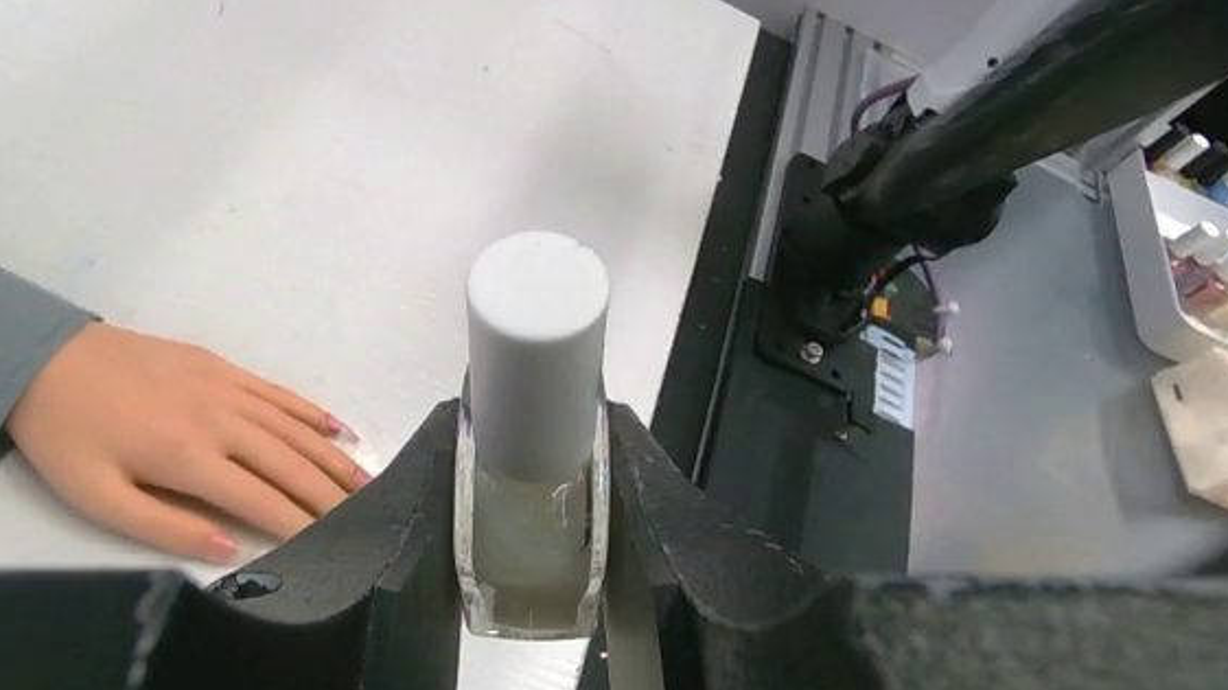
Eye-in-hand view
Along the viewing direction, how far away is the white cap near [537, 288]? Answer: 8.9 centimeters.
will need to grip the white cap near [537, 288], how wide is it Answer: 1.4 centimeters.
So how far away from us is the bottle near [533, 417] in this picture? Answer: 9.6 centimeters.
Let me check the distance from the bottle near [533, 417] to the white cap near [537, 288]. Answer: 1.6 centimeters.
